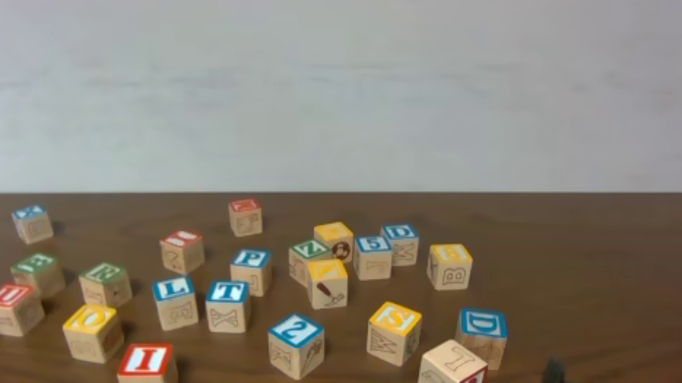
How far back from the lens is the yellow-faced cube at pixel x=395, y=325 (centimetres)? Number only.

34.1

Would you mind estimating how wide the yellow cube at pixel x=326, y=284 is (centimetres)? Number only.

3.3

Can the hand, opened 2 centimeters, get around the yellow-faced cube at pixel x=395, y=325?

no

